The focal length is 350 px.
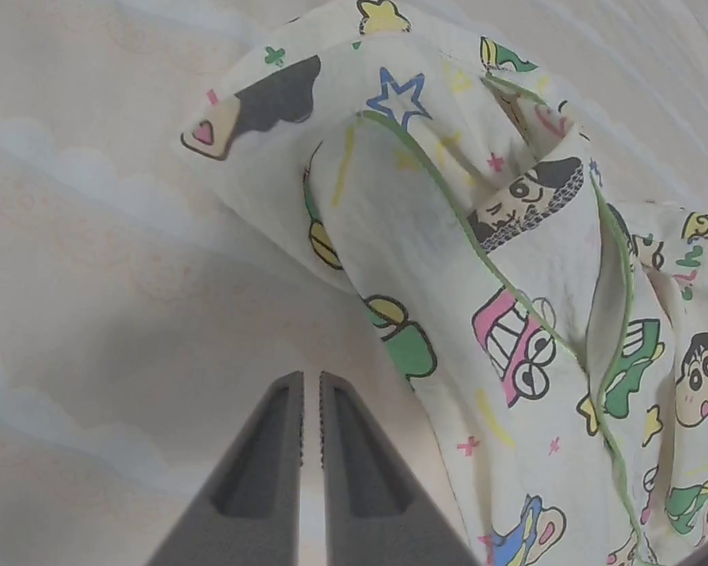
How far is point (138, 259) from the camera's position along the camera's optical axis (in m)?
0.099

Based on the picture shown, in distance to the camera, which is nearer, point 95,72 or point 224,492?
point 224,492

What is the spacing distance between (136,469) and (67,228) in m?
0.081

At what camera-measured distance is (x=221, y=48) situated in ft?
0.354

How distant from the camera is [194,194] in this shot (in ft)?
0.346

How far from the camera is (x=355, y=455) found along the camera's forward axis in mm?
72

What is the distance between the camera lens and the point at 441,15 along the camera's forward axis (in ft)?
0.470

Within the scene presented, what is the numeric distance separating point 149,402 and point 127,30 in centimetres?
13.8

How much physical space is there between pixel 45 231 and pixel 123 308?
3.8 centimetres

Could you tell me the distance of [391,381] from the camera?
0.124 m

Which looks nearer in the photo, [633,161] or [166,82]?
[166,82]

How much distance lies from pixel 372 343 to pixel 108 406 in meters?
0.088

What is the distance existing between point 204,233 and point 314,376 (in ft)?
0.195

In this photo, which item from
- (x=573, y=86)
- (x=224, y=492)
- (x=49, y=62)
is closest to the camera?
(x=224, y=492)

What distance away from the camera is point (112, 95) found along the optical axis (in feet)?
0.313

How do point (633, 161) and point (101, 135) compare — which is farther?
point (633, 161)

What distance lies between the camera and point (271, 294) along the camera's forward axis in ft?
0.371

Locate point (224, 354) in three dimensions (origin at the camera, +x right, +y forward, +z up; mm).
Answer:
(-40, 108, -24)

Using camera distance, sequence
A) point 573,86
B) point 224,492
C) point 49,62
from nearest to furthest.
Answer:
point 224,492 < point 49,62 < point 573,86

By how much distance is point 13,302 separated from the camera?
8.5cm

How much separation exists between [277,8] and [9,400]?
0.592 ft

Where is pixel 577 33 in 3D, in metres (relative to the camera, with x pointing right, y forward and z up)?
(0.163, 0.184, 0.161)

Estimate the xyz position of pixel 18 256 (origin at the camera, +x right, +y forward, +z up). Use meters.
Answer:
(-0.108, 0.085, 0.002)
